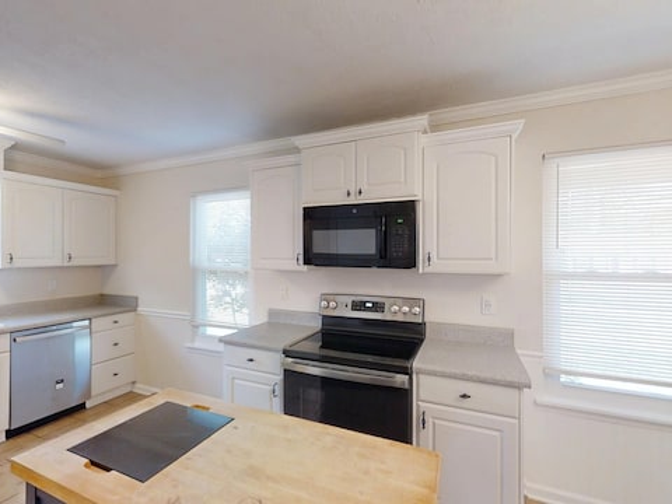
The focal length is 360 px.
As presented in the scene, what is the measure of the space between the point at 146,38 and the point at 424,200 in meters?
1.67

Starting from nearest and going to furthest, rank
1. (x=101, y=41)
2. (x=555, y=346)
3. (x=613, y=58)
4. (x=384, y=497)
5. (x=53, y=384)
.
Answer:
(x=384, y=497)
(x=101, y=41)
(x=613, y=58)
(x=555, y=346)
(x=53, y=384)

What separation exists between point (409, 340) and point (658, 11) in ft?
6.42

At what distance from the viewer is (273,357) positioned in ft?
7.43

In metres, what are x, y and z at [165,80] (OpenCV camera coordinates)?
(-0.93, -0.93, 1.90)

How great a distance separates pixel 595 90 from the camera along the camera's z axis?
7.00ft

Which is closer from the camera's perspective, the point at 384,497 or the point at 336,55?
the point at 384,497

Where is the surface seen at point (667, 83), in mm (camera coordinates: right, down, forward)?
(1750, -897, 2033)

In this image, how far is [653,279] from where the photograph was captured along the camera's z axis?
209 cm

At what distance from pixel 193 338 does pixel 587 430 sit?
123 inches

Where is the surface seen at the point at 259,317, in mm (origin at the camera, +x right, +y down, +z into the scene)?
(-664, 559, 3047)

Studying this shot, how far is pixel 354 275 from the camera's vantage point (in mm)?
2710

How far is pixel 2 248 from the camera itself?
2852mm

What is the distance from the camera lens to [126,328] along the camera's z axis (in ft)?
11.8

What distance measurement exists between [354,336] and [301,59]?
1752mm

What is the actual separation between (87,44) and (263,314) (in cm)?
215

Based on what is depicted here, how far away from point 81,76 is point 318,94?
4.19 feet

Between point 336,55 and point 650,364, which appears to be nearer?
point 336,55

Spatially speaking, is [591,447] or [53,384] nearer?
[591,447]

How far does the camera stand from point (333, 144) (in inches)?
94.1

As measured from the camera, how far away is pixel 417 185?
2215 mm

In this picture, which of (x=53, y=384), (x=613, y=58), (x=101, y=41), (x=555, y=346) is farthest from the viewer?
(x=53, y=384)

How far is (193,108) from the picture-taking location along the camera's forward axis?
2.28 metres
